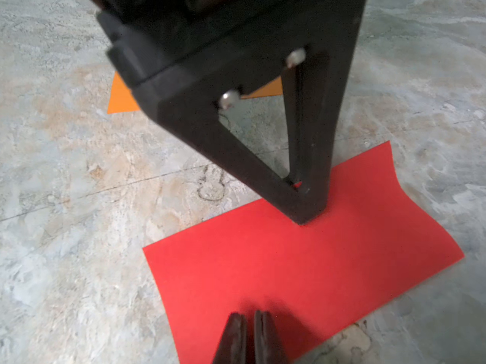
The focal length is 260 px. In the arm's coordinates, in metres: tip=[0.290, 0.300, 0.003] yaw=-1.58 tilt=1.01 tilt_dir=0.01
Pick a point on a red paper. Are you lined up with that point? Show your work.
Red paper: pixel (288, 273)
Where the gripper would land if lowered straight down: (246, 333)
Gap right in the image: about 0.017 m
Gap up in the image: about 0.021 m
Image right, in the arm's axes = (cos(yaw), sin(yaw)) = (cos(-1.58), sin(-1.58)) = (-0.009, -1.000)
Image up, in the arm's axes = (-sin(yaw), cos(yaw)) = (1.000, -0.009)
Move = gap right * image right + gap up * image up = 0.017 * (-0.009, -1.000) + 0.021 * (1.000, -0.009) = (0.021, -0.017) m
Goal = tip + move = (0.290, 0.300) + (0.021, -0.017) = (0.311, 0.283) m
Distance to move = sqrt(0.021^2 + (-0.017)^2) = 0.027 m
Lined up (within 0.02 m)? 0.027 >= 0.02, so no
